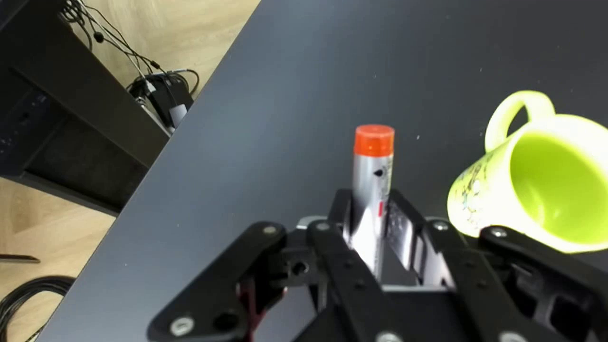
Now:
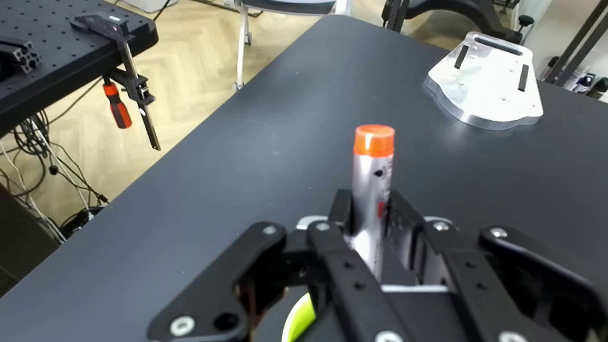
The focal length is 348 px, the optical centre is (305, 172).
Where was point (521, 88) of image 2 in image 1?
out of view
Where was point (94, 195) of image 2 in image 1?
[144, 63]
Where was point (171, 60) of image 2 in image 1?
out of view
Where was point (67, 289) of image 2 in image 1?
[218, 144]
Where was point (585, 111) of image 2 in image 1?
out of view
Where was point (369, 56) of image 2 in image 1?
out of view
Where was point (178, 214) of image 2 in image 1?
[305, 60]
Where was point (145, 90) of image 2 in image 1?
out of view
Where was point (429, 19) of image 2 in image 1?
out of view
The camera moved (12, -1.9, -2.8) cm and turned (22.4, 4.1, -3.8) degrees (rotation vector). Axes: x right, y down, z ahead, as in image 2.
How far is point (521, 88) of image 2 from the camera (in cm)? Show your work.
Match in image 1: out of view, so can't triangulate
Depth by eye ≈ 59.6 cm
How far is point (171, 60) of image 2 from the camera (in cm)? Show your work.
Match in image 1: out of view, so can't triangulate
Depth by eye ≈ 183.9 cm
